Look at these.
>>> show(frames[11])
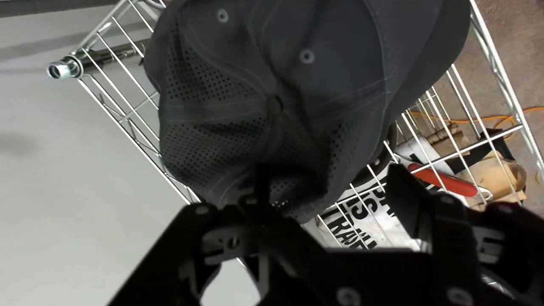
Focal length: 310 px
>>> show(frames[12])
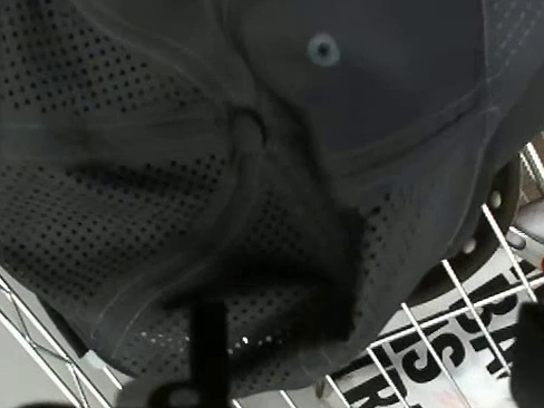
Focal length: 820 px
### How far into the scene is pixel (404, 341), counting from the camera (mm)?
About 714 millimeters

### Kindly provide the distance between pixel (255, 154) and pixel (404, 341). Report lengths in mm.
About 460 millimeters

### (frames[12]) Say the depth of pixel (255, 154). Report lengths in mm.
About 292 millimeters

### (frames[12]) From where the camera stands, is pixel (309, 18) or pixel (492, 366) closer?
Pixel (309, 18)

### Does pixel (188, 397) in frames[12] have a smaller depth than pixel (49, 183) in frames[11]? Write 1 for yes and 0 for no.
1

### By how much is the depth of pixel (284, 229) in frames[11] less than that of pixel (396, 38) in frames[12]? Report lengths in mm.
181 millimeters

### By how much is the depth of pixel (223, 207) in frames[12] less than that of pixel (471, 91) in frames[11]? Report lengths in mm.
881 millimeters

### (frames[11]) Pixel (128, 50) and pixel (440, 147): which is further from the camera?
Pixel (440, 147)

